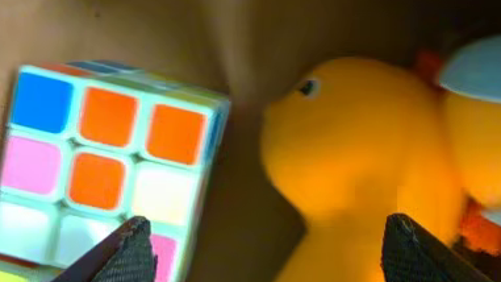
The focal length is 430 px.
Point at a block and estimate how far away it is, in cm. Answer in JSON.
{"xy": [36, 158], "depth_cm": 12.0}
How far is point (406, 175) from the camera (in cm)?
12.1
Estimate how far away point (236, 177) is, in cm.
17.7
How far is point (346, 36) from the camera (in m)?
0.17
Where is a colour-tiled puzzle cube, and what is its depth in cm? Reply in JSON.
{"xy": [115, 137], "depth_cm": 11.9}
